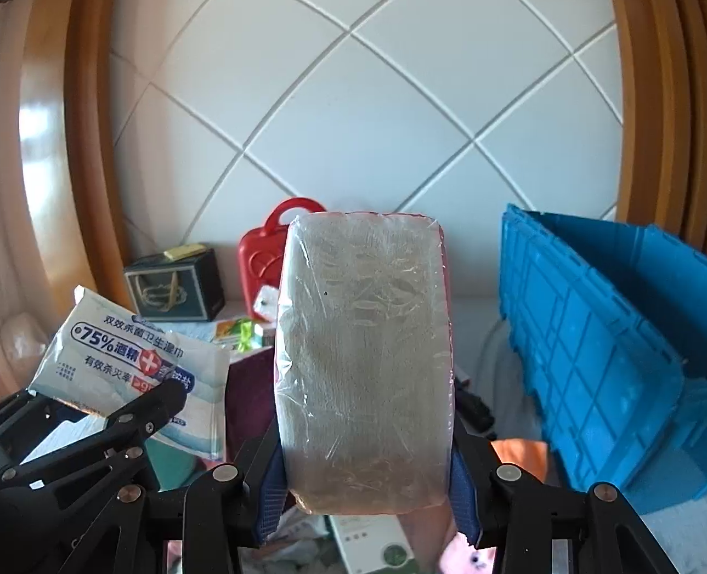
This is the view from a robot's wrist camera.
Estimate depth: the pink plush at (462,553). In mm, please. Digits only.
260
Farther one, the pink tissue pack at (366,362) or the surface at (522,104)?
surface at (522,104)
How far from the camera would you say the blue plastic crate at (649,362) is (mm)? Digits only.
178
What is the true 3D distance from the pink tissue pack at (366,362) to the pink plush at (462,553) (mm)? Digits only.
328
From this vantage point, how far off is the surface at (310,311) (mm)? Digits only.
95
Which is the more faraway one, the surface at (307,569) or the surface at (647,263)?
surface at (647,263)
How much distance separates the camera from the surface at (623,163) (mm)? Digits only.
664
